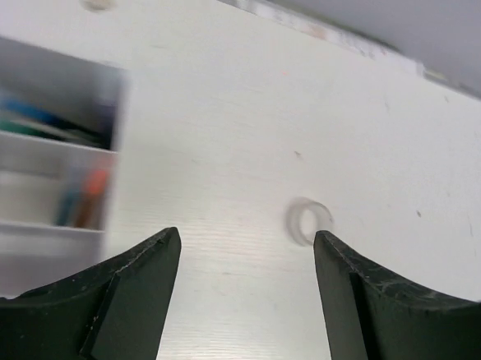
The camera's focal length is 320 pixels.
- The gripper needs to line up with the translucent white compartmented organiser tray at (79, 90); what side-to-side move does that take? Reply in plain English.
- Estimate: 11.3cm left.
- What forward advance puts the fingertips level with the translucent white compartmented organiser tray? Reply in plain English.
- It's 10.7cm.
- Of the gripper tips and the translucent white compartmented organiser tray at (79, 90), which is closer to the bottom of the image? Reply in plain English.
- The gripper tips are nearer the bottom of the image than the translucent white compartmented organiser tray at (79, 90).
